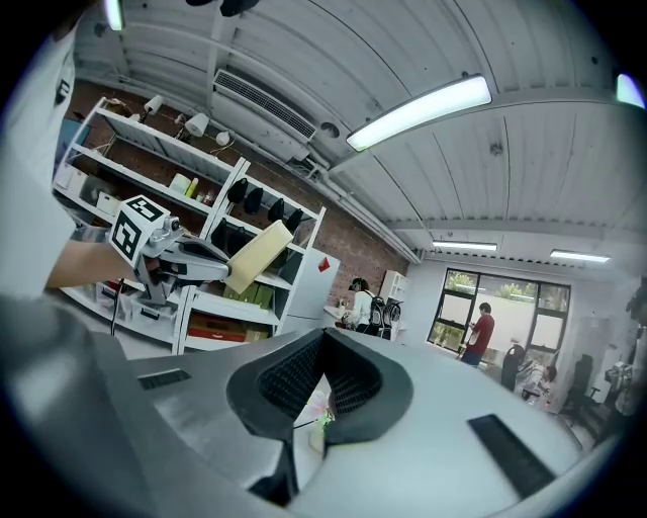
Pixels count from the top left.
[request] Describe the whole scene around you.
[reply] You are in a bright indoor workspace with a white ceiling, long ceiling lights and white shelves filled with assorted items against a brick wall. On the left, a person's arm is next to a hand-held gripper device with black-and-white square markers, which has a pale yellow, flat-looking object at its tip. In the background, a person in a red top stands near large windows, and other people are farther back in the room.
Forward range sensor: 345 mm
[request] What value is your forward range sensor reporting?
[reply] 345 mm
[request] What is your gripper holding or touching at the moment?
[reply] I can't make out any object clearly held between my dark gripper fingers.
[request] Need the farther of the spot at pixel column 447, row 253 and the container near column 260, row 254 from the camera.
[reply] the spot at pixel column 447, row 253
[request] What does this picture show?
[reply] It shows a wide fisheye view of a workshop-like room with white shelves, a marked gripper device on the left and people in the background.
